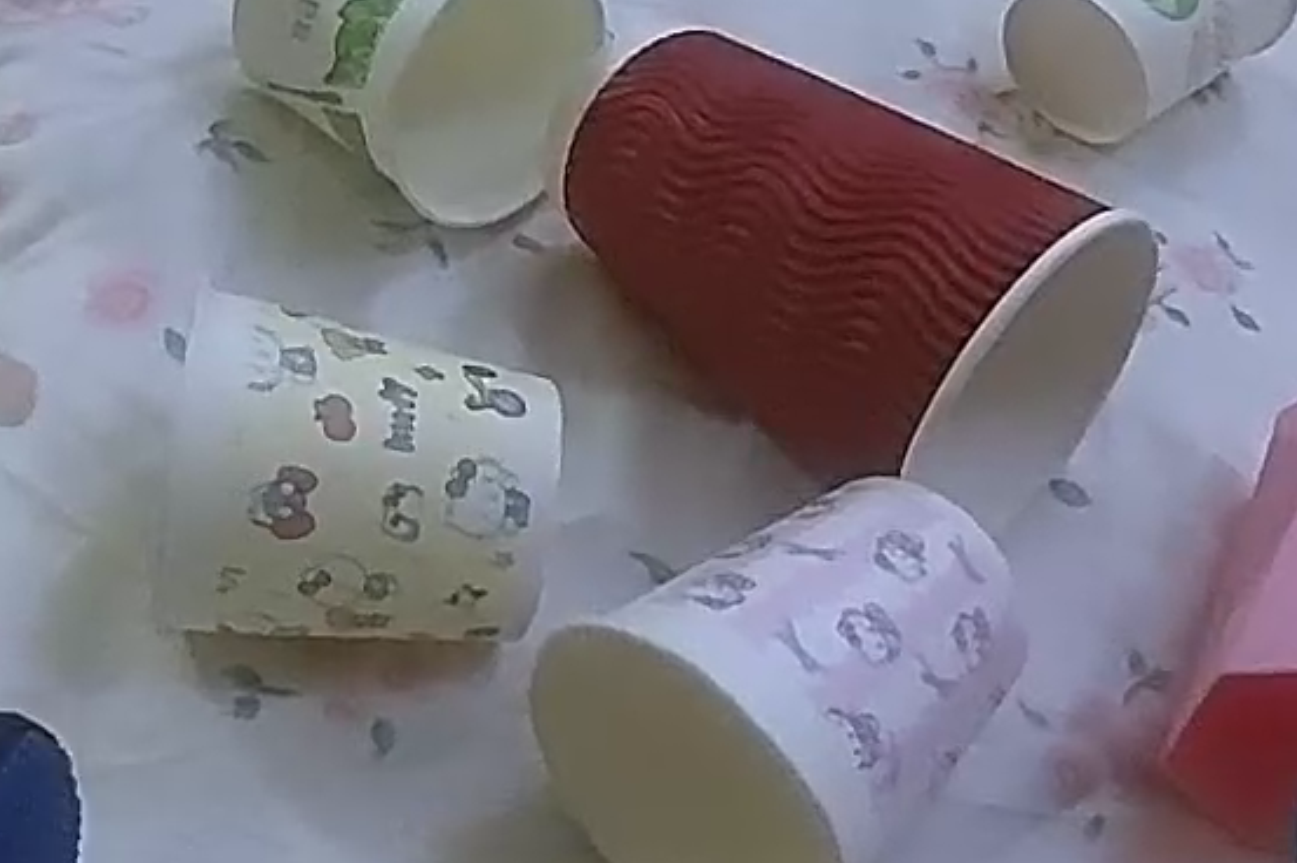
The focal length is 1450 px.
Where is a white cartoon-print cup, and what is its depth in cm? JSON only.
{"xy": [796, 692], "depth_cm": 21.8}
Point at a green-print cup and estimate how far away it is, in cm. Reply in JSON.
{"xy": [444, 57], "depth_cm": 33.7}
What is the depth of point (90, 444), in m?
0.29
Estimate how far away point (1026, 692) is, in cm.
29.2
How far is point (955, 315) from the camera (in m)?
0.27
